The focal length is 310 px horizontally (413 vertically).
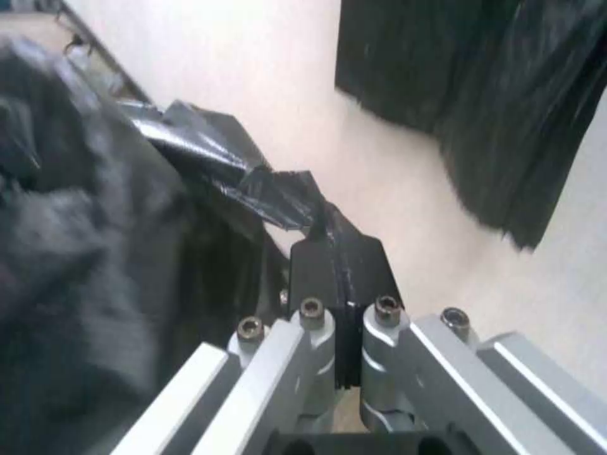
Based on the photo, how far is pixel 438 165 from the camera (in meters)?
0.410

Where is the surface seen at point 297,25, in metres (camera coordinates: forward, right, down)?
(0.502, -0.012, -0.248)

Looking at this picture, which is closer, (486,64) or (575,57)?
(575,57)

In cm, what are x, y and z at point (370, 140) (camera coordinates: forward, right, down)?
(47.4, 10.2, -10.0)

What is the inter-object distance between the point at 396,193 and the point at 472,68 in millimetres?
192

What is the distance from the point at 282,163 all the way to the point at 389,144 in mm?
254

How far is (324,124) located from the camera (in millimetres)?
530

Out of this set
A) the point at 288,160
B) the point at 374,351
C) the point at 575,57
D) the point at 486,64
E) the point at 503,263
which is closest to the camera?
the point at 374,351

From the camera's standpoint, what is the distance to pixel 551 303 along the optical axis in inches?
14.28

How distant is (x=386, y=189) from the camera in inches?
18.97

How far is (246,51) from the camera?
614 millimetres

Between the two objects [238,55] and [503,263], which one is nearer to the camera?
[503,263]

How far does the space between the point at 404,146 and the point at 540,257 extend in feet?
0.635

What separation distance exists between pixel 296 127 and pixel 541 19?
408 millimetres

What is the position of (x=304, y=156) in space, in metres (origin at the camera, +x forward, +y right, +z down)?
(0.592, 0.000, -0.102)

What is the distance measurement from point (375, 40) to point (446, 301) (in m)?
0.301

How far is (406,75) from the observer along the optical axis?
36.6cm

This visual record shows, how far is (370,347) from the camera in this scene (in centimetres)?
9.6

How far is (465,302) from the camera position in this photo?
0.441 m

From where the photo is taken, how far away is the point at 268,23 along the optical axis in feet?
1.788

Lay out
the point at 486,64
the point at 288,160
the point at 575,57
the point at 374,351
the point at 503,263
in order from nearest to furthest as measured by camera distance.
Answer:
the point at 374,351 → the point at 575,57 → the point at 486,64 → the point at 503,263 → the point at 288,160

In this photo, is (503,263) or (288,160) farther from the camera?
(288,160)

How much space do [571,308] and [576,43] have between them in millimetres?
253
